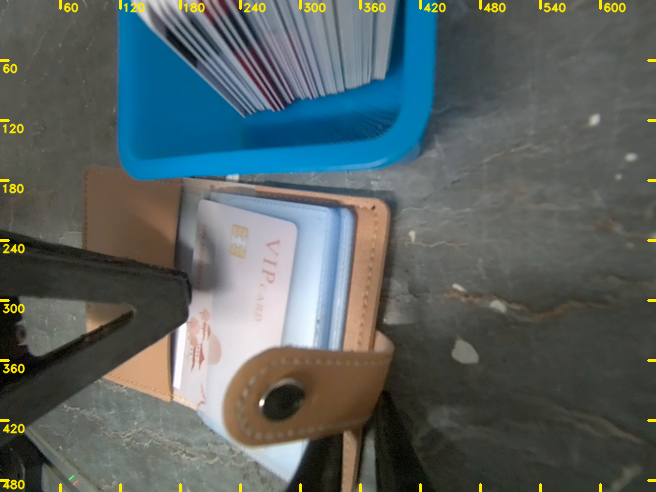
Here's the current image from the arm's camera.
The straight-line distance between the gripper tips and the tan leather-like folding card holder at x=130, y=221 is 13.4 centimetres.
